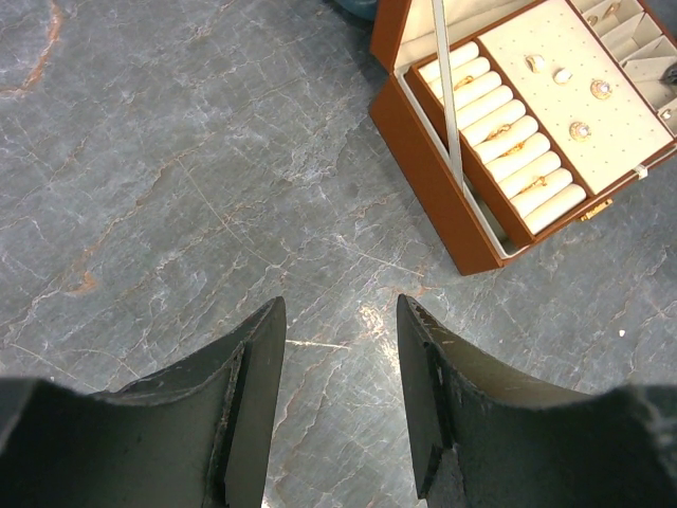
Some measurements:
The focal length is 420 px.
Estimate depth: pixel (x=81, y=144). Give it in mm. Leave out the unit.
309
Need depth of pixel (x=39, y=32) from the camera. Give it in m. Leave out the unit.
0.315
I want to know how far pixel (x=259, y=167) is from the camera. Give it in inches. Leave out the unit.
13.4
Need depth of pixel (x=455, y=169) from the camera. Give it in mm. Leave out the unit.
309
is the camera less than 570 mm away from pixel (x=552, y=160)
yes
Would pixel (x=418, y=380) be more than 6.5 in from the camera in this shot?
no
